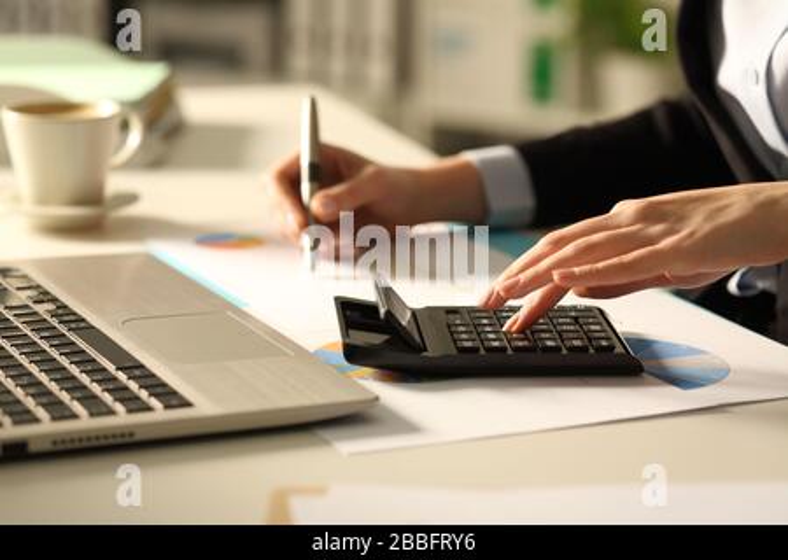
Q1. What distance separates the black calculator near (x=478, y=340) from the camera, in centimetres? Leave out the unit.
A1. 113

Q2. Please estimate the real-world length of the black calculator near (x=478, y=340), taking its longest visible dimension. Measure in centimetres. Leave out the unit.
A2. 15

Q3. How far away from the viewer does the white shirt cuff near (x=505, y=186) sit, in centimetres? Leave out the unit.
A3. 147

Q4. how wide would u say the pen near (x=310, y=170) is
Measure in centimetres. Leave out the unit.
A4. 1

